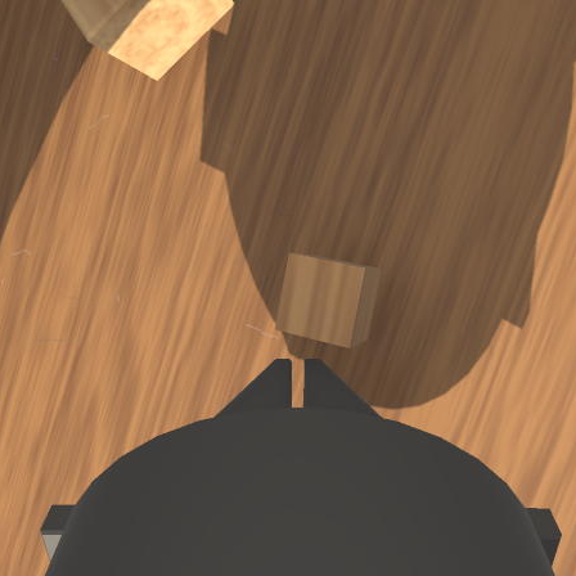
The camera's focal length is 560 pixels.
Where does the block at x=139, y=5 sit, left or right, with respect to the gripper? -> Left, judging by the image.
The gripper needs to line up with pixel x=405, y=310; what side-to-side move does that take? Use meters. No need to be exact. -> Maybe 0.03m to the right.
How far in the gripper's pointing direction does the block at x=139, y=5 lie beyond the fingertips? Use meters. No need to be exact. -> About 0.04m, forward only.
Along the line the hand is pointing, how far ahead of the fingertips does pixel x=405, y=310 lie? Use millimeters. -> 11mm from the fingertips.
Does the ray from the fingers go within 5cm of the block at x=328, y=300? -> Yes
